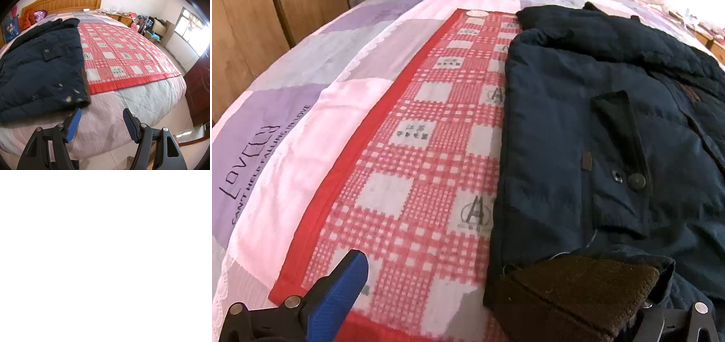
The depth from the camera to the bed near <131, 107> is 18.3 centimeters.
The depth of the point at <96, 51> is 27.0 centimeters.
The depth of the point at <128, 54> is 30.7 centimeters.
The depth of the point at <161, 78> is 27.6 centimeters.
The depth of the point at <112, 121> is 15.7 centimeters.
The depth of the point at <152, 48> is 45.2 centimeters.
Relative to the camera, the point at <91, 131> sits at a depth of 13.9 centimeters.
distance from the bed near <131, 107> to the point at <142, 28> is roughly 268.4 centimeters
